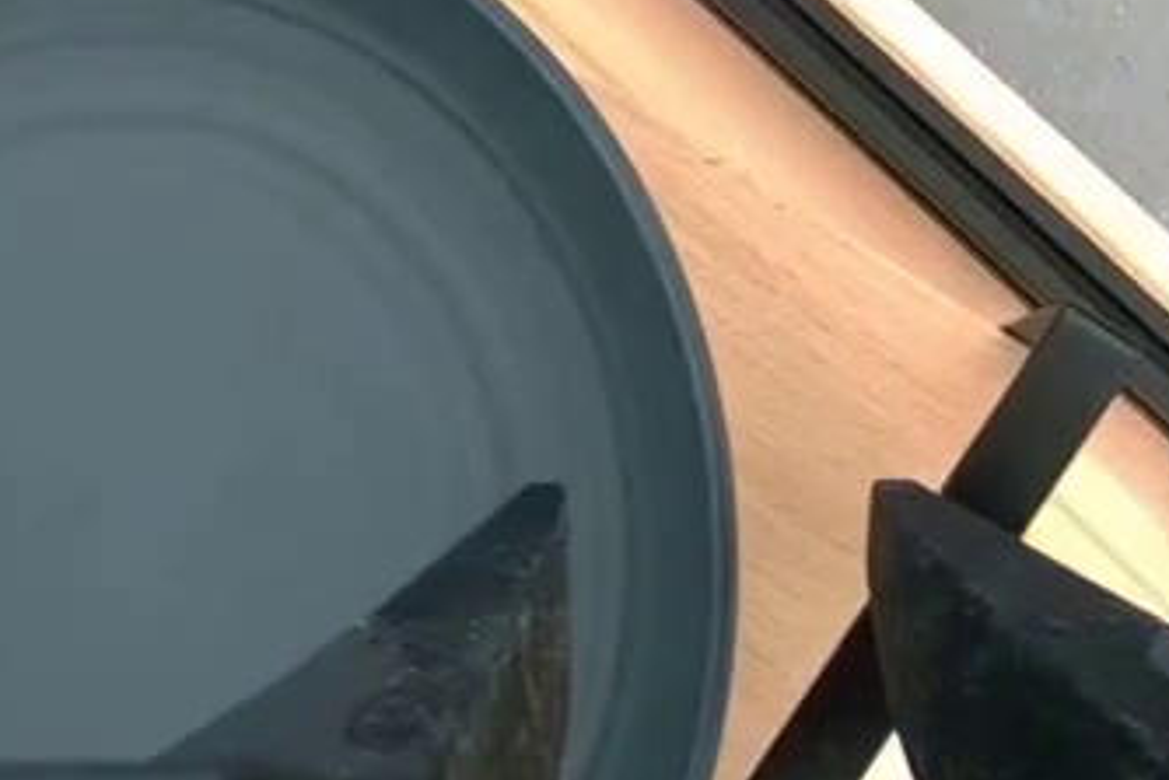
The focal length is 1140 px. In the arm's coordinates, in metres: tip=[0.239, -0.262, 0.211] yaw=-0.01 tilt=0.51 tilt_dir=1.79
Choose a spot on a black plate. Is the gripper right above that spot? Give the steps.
Black plate: at (92, 257)
Going straight down, the gripper lands at: (746, 511)
Error right in the image: about -0.102 m
Error up in the image: about 0.038 m
Image right, in the arm's axes = (cos(yaw), sin(yaw)) = (cos(-0.01), sin(-0.01)) = (1.000, -0.010)
Image up, in the arm's axes = (-sin(yaw), cos(yaw)) = (0.010, 1.000)
Move = error right * image right + error up * image up = -0.102 * (1.000, -0.010) + 0.038 * (0.010, 1.000) = (-0.102, 0.039) m
Goal = tip + move = (0.239, -0.262) + (-0.102, 0.039) = (0.137, -0.223) m
Distance to move = sqrt((-0.102)^2 + 0.039^2) = 0.109 m
Lined up (within 0.02 m)? 0.109 >= 0.02, so no
